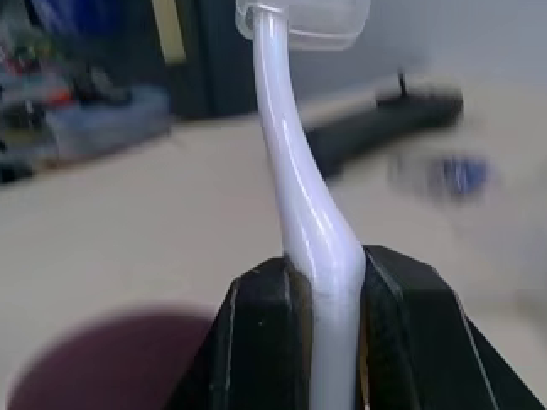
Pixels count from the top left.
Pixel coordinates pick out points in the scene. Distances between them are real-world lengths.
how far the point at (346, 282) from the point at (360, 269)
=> 0.3 centimetres
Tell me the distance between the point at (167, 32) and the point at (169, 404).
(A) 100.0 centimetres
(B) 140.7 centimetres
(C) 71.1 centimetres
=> A
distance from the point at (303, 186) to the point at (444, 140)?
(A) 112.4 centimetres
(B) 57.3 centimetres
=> B
